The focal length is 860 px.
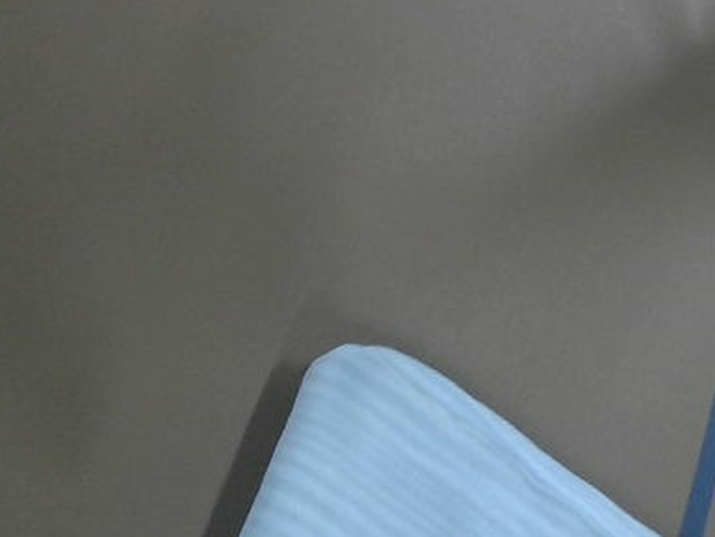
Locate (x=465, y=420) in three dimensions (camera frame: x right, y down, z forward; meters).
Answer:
(0.032, 0.045, 0.258)

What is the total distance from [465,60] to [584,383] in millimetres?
115

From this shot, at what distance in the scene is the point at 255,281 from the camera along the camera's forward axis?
243 millimetres

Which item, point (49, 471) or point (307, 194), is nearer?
point (49, 471)

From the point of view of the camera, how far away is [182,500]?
224 millimetres

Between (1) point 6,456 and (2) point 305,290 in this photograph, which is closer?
(1) point 6,456

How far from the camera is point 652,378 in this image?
29.8 centimetres

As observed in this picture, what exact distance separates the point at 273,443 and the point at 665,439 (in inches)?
5.57

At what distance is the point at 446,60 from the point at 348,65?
0.037 metres

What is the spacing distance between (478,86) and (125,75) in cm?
11.7

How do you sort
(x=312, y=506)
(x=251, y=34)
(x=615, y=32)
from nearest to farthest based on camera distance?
(x=312, y=506) < (x=251, y=34) < (x=615, y=32)

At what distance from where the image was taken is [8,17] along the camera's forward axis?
0.746 feet

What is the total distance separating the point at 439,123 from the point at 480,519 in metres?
0.124

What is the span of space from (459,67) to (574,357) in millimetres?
104

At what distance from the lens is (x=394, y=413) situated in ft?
0.826

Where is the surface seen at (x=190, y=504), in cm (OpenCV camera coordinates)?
(-4.3, 6.1, 22.4)

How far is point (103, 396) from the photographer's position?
0.220m

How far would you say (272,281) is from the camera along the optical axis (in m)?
0.245

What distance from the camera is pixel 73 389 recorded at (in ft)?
0.713

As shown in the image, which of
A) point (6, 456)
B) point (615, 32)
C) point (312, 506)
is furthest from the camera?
point (615, 32)

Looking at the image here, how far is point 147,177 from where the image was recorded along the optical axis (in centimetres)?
23.5

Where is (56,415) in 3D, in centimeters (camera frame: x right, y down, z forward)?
(-7.4, 3.6, 21.4)

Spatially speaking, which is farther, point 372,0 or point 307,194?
point 372,0
